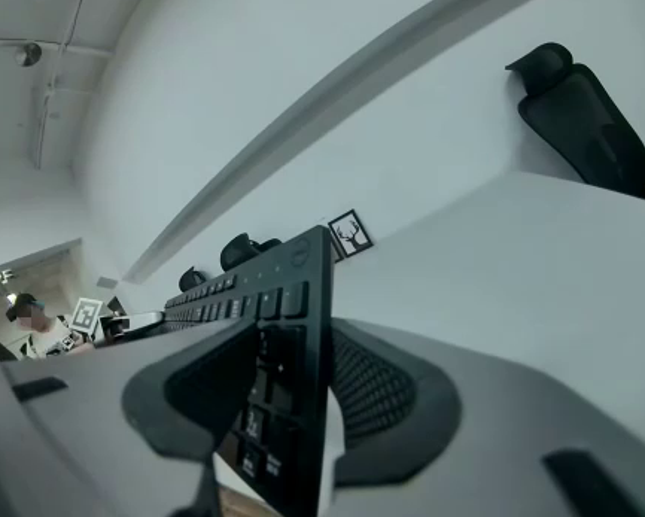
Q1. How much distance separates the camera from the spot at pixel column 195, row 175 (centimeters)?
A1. Approximately 99.6 centimeters

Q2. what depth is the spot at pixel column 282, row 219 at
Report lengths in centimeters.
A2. Approximately 111.1 centimeters

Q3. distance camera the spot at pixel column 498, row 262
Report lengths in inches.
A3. Approximately 16.1 inches

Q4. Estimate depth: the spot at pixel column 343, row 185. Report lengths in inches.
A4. Approximately 37.6 inches

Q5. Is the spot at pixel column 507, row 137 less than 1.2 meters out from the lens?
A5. Yes

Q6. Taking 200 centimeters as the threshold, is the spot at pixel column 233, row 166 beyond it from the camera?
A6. No

